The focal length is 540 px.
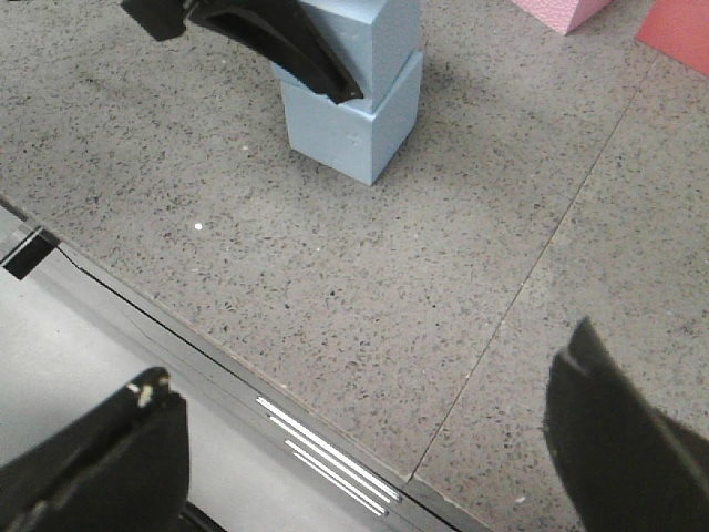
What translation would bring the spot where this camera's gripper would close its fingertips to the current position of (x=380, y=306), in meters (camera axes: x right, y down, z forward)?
(0.013, -0.003, 0.184)

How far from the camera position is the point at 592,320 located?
0.296 m

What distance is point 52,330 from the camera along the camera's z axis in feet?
4.009

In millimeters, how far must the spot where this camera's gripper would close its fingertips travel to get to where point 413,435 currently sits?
164

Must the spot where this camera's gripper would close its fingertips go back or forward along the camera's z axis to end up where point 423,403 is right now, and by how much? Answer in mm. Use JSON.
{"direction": "forward", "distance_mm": 159}

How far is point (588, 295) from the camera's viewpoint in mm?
303

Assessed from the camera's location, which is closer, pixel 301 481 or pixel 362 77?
pixel 362 77

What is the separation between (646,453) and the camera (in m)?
0.079

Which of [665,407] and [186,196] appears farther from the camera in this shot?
[186,196]

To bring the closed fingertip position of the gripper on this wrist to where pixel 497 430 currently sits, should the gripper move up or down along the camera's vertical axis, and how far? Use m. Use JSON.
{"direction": "down", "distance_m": 0.055}

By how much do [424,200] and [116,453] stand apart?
0.877ft

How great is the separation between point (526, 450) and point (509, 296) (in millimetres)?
81

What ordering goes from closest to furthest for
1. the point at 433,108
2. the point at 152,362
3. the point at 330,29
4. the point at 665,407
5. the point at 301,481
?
the point at 330,29
the point at 665,407
the point at 433,108
the point at 301,481
the point at 152,362

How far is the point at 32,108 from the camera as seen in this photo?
0.368m

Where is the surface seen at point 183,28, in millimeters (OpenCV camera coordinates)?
(-73, -98, 239)

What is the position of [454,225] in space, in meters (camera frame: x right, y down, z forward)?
(0.062, -0.016, 0.325)

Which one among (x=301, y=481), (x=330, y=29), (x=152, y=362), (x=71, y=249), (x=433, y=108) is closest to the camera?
(x=330, y=29)

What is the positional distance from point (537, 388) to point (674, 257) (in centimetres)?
11.7

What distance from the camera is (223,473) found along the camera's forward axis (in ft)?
3.558

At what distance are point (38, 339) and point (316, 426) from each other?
3.759 ft

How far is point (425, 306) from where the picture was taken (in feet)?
0.985

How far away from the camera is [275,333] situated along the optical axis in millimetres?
293

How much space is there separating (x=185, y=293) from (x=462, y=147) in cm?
19.3

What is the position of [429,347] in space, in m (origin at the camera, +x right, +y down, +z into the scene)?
(0.042, 0.050, 0.289)

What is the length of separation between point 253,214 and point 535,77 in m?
0.219

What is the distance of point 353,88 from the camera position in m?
0.270

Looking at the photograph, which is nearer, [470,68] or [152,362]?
[470,68]
